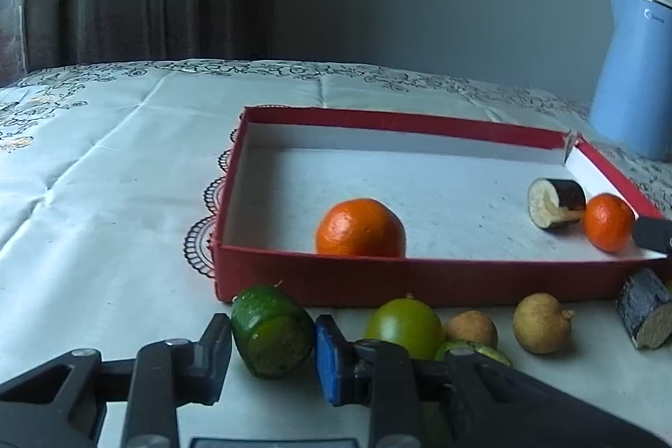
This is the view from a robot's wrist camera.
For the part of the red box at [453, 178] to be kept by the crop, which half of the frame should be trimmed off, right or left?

left

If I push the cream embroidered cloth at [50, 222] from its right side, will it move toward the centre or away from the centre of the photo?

away from the centre

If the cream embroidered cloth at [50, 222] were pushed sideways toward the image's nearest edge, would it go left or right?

left

